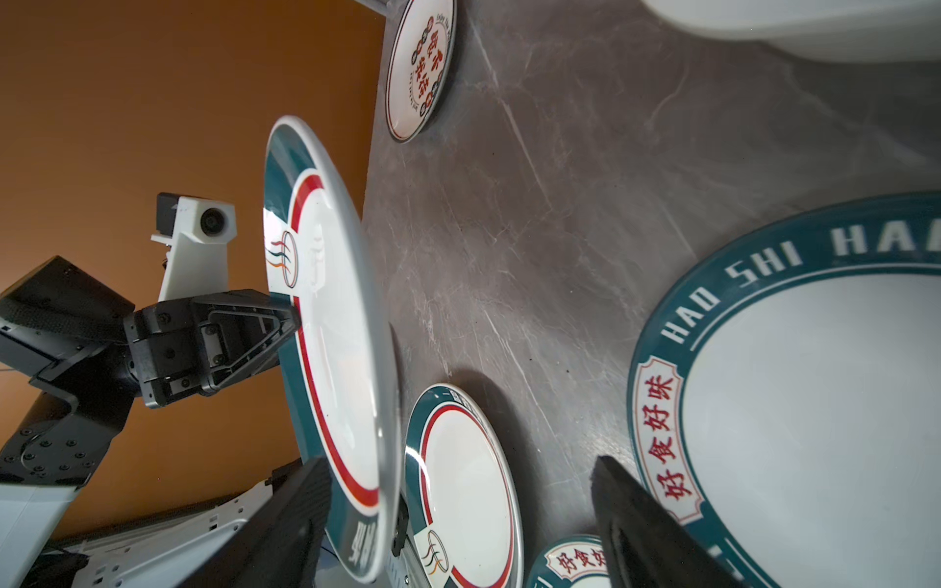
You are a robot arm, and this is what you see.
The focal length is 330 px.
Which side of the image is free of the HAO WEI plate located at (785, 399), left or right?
Left

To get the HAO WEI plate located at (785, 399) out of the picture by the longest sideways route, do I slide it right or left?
Left

